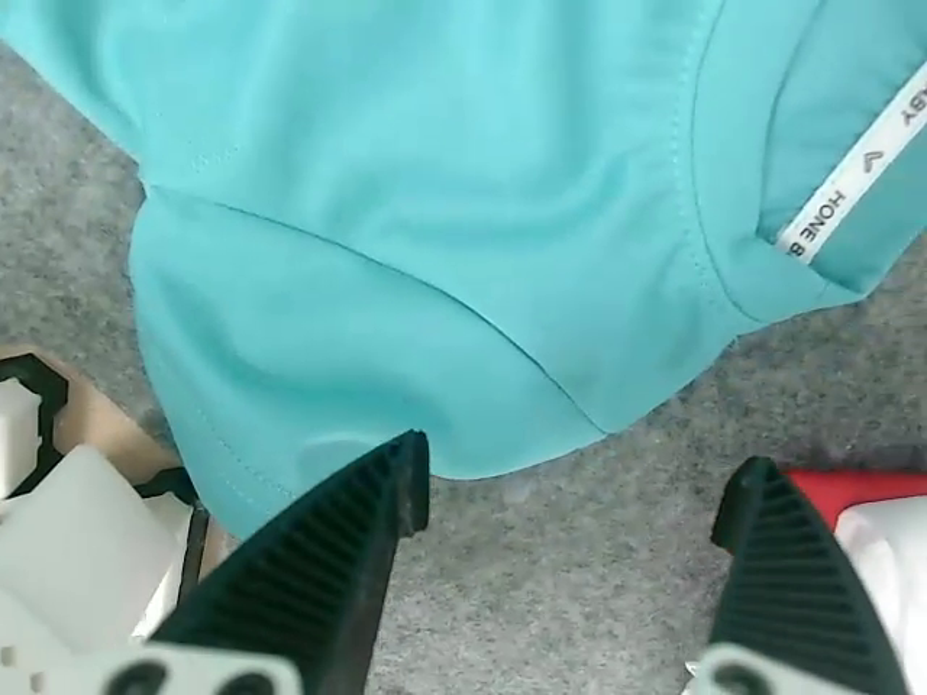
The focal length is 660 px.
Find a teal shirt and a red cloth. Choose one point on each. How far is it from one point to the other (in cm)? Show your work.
Teal shirt: at (435, 262), depth ~ 17.4 cm
Red cloth: at (855, 491), depth ~ 18.8 cm
Offset in the image plane ~ 13.5 cm
Depth offset = 18.8 - 17.4 = 1.4 cm
Straight-line distance = sqrt(offset in the image plane**2 + depth offset**2) = sqrt(13.5**2 + 1.4**2) = 13.6 cm
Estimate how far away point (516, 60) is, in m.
0.154
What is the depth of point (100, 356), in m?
0.189
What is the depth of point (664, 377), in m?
0.189
